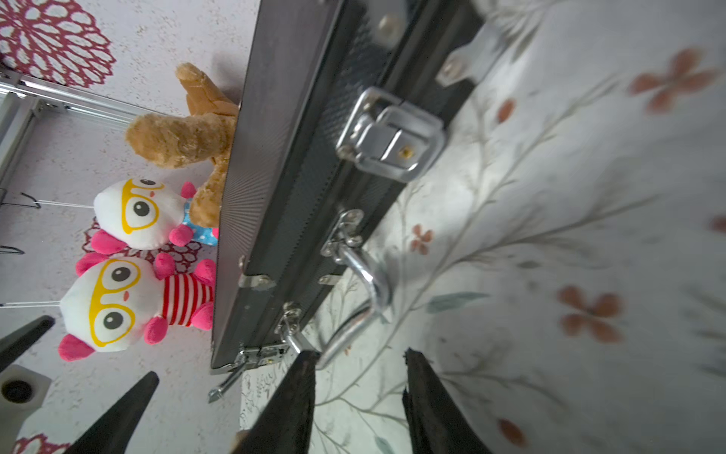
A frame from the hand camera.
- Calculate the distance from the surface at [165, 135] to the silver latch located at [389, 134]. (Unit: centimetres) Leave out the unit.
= 33.4
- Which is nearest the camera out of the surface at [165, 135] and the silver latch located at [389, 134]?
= silver latch located at [389, 134]
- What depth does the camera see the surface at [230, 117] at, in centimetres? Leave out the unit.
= 40.4
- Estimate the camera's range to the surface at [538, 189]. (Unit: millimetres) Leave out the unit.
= 80
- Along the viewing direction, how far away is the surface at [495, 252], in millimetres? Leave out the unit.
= 90
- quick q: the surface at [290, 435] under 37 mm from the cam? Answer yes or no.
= no
